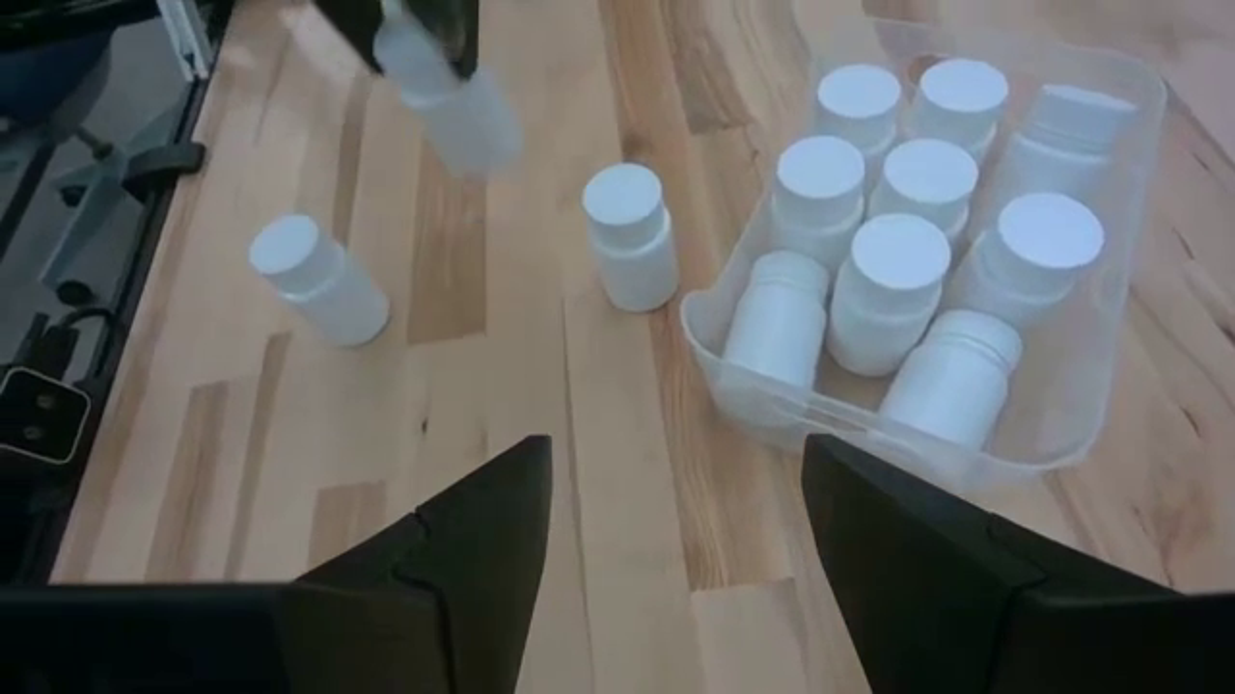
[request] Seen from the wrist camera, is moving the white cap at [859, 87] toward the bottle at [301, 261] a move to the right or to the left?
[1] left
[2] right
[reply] [1]
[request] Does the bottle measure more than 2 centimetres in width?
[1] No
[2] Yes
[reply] [2]
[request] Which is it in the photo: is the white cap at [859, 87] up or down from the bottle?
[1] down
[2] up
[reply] [2]
